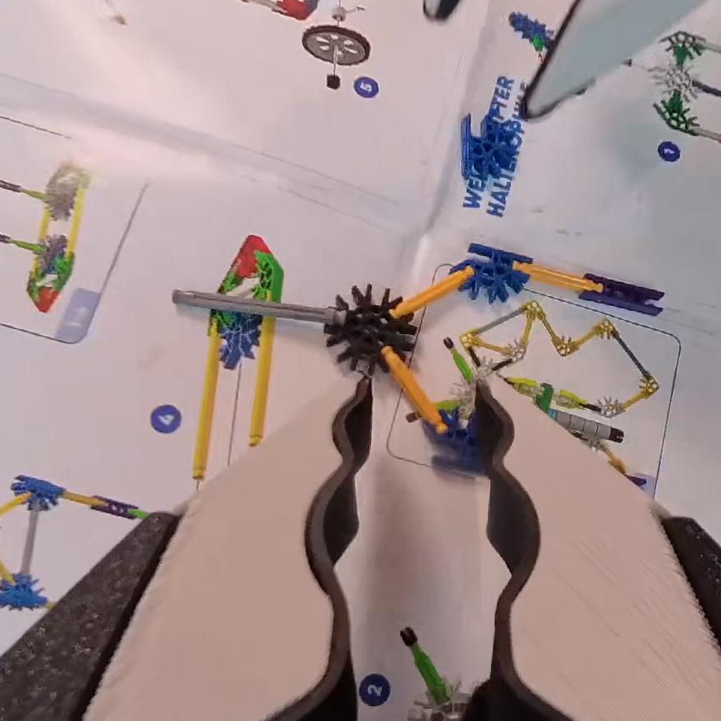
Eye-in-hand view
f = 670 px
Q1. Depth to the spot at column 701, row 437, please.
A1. 16.7 centimetres

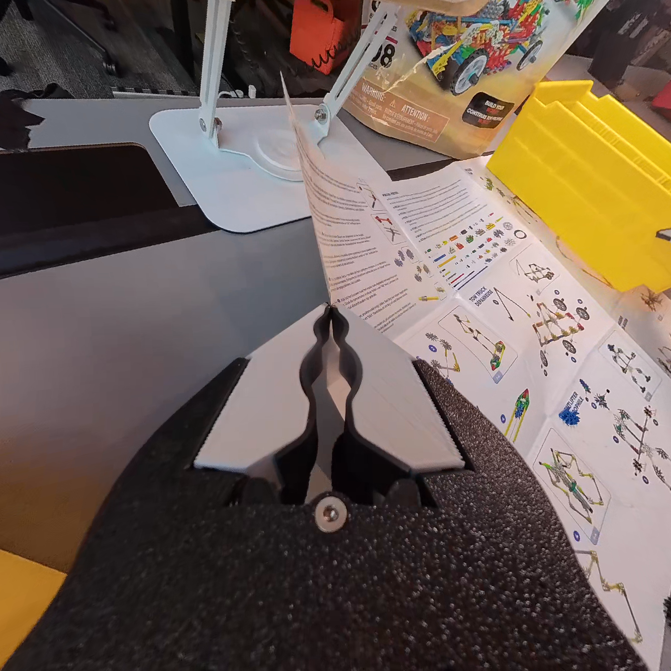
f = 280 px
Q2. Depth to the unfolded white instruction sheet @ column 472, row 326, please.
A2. 28.2 centimetres

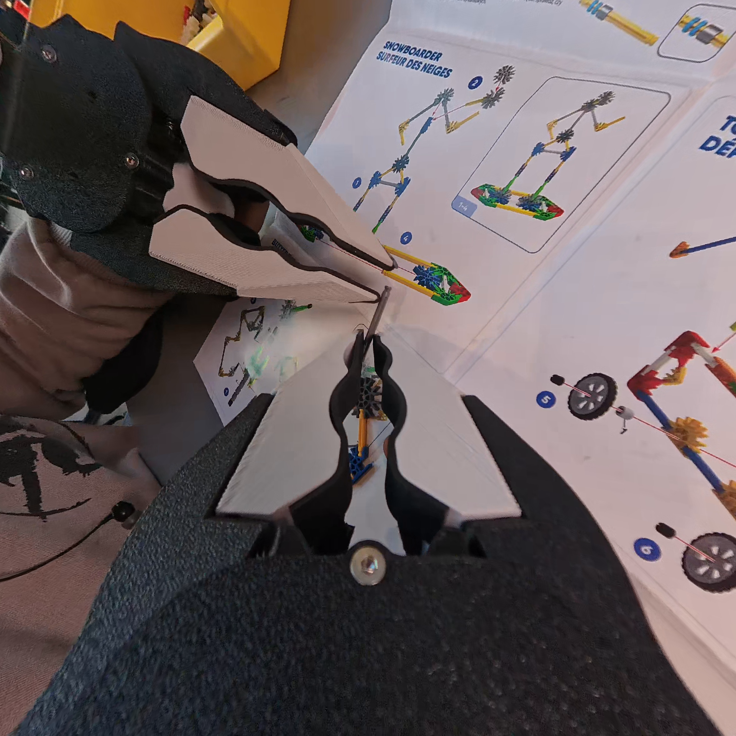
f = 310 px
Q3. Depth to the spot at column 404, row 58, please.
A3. 18.5 centimetres

